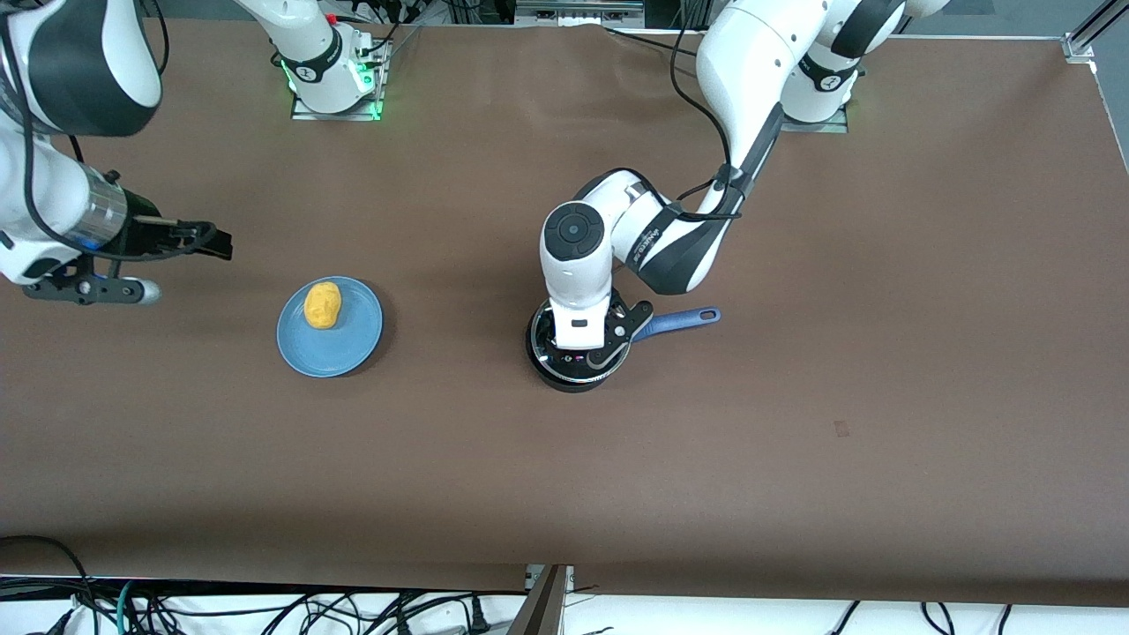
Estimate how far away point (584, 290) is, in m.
0.702
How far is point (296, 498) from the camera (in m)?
1.002
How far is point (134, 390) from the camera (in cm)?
106.3
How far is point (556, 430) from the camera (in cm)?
104.1
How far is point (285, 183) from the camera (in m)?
1.204
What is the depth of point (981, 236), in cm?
117.1
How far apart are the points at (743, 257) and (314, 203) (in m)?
0.884
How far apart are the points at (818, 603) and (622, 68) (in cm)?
110.9
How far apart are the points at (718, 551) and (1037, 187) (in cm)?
102.1
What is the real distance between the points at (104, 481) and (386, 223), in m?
0.677
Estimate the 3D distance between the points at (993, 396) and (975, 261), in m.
0.271
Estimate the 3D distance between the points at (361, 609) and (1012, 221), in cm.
144.4
